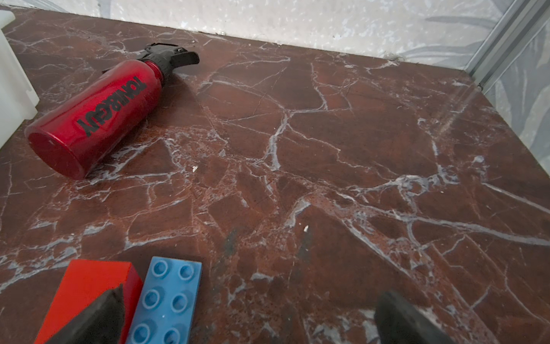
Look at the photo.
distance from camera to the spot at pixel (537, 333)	19.1 centimeters
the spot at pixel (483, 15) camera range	39.4 centimeters
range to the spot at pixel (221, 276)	17.1 centimeters
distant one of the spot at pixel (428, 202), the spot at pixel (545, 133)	the spot at pixel (545, 133)
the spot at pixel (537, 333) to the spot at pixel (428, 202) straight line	9.3 centimeters
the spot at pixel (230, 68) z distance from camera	31.6 centimeters
